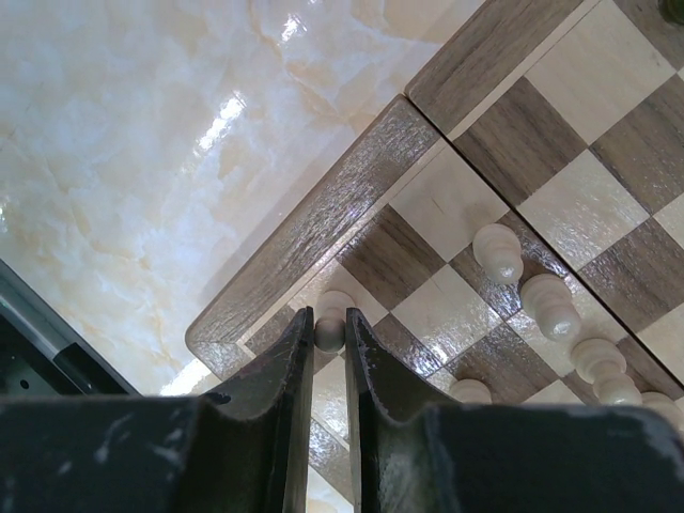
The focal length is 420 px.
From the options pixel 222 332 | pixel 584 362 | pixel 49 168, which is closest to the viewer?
pixel 584 362

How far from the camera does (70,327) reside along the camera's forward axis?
9.73 inches

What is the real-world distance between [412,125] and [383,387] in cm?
9.4

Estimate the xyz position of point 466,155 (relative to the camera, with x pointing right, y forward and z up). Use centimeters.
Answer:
(4.2, 14.0, 3.5)

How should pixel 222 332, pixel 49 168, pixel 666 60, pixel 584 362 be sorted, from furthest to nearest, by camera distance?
1. pixel 49 168
2. pixel 222 332
3. pixel 584 362
4. pixel 666 60

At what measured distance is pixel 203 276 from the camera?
20.8 cm

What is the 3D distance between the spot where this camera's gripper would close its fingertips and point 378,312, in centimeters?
2.4

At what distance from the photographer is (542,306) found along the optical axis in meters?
0.13

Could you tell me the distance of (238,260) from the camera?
0.20 meters

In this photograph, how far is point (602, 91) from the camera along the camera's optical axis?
126 mm

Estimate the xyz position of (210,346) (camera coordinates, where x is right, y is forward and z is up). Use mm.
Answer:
(-60, 190, -39)

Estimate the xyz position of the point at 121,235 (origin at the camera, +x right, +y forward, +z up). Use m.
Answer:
(-0.112, 0.212, 0.012)

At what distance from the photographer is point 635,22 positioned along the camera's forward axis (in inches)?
4.72

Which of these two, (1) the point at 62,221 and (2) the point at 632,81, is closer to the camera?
(2) the point at 632,81

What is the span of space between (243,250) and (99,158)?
84 millimetres

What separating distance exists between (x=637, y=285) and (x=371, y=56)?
126mm

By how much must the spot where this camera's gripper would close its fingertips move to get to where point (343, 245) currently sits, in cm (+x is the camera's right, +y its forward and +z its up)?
(0.4, 1.1, 2.6)

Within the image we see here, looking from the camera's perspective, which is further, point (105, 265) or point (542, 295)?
point (105, 265)

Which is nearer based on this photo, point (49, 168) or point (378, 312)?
point (378, 312)

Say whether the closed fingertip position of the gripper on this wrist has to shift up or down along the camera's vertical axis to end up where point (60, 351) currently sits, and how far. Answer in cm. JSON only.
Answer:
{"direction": "down", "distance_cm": 3.4}

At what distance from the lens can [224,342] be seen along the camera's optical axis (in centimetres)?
18.7

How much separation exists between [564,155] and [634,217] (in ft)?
0.10

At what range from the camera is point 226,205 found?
19.4 centimetres

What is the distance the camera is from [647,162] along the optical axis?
12.9 cm

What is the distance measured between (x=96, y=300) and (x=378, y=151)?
7.08 inches

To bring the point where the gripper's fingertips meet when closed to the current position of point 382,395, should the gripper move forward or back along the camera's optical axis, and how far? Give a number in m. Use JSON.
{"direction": "back", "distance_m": 0.074}

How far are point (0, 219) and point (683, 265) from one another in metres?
0.31
